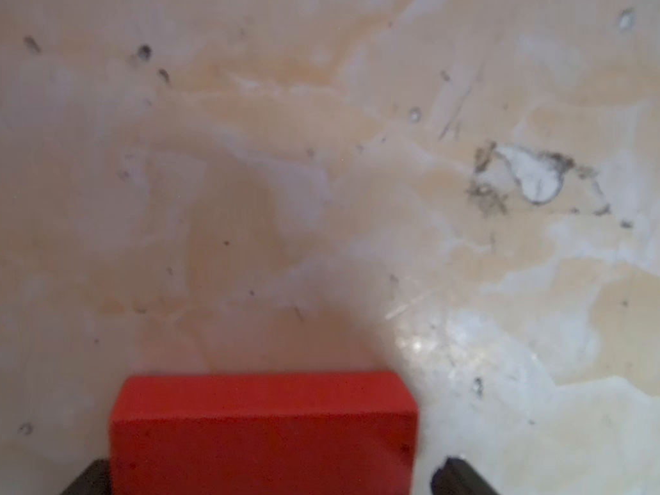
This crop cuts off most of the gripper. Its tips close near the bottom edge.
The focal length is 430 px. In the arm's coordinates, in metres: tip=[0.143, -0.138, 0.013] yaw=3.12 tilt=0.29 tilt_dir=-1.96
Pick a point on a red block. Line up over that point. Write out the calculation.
Red block: pixel (262, 433)
Where the gripper would land: (275, 484)
Offset right in the image ≈ -0.003 m
Offset up in the image ≈ 0.018 m
Image right, in the arm's axes = (cos(yaw), sin(yaw)) = (cos(3.12), sin(3.12)) = (-1.000, 0.022)
Image up, in the arm's axes = (-sin(yaw), cos(yaw)) = (-0.022, -1.000)
Move = offset right × image right + offset up × image up = -0.003 × (-1.000, 0.022) + 0.018 × (-0.022, -1.000) = (0.003, -0.018) m
Goal = tip + move = (0.143, -0.138) + (0.003, -0.018) = (0.146, -0.156) m
Distance to move = √(0.003² + (-0.018)²) = 0.018 m
Lined up before the move (within 0.02 m)? 0.018 < 0.02, so yes
